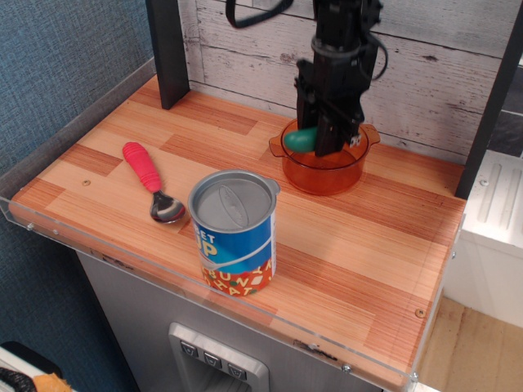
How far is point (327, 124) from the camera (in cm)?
43.3
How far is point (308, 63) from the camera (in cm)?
46.7
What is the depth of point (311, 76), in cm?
45.2
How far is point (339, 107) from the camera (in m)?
0.421
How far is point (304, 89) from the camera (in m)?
0.463
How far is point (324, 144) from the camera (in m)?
0.451
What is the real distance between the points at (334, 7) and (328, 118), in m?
0.094
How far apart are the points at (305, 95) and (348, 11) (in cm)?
10.1
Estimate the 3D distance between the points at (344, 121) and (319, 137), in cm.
2.9
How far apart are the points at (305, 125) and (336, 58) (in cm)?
9.7
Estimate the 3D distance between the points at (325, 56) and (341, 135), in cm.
7.2
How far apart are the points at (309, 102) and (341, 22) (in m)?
0.093
